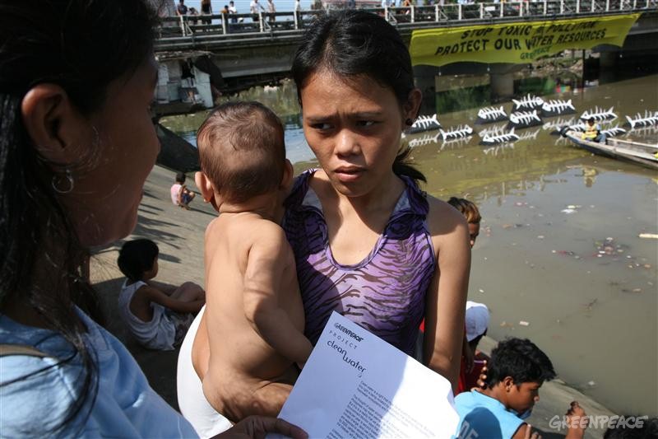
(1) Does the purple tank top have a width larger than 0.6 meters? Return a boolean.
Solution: False
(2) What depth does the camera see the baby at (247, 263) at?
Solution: Approximately 1.25 meters
